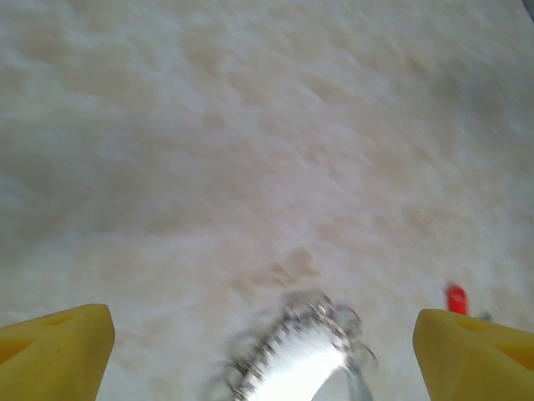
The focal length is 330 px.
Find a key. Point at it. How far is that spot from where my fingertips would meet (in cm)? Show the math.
Where the fingertips would meet: pixel (264, 323), depth ≈ 9.4 cm
Key: pixel (456, 297), depth ≈ 32.8 cm
Ahead = object depth - fingertip depth = 32.8 - 9.4 = 23.4 cm
Right of the fingertips ≈ 19.6 cm
Down from the fingertips ≈ 6.1 cm
Distance = √(ahead² + right² + down²) = √(23.4² + 19.6² + 6.1²) = 31.1 cm
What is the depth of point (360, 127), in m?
0.36
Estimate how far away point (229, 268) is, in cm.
26.4
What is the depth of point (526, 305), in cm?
36.6
